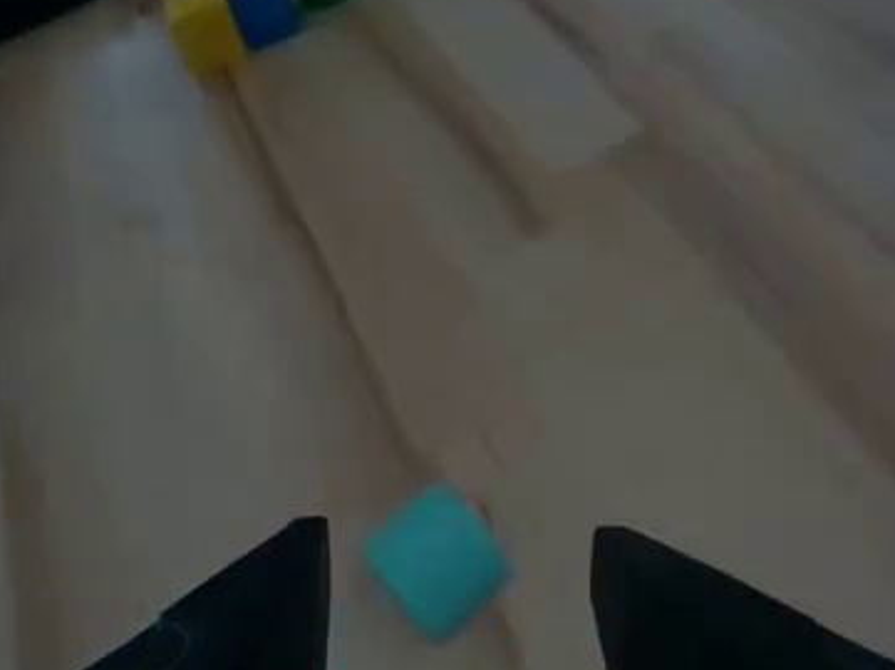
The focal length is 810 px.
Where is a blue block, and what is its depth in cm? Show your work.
Pixel: (432, 554)
Edge pixels: (399, 511), (480, 609)
Apparent span = sqrt((480 - 399)^2 + (609 - 511)^2) = 127 px
Real span: about 3.4 cm
Distance from the camera = focal length * real span / apparent span = 810 * 3.4 / 127 = 21.7 cm
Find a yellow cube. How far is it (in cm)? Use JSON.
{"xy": [202, 23], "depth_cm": 39.4}
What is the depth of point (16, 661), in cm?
24.9
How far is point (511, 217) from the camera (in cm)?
30.3
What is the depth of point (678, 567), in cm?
8.9
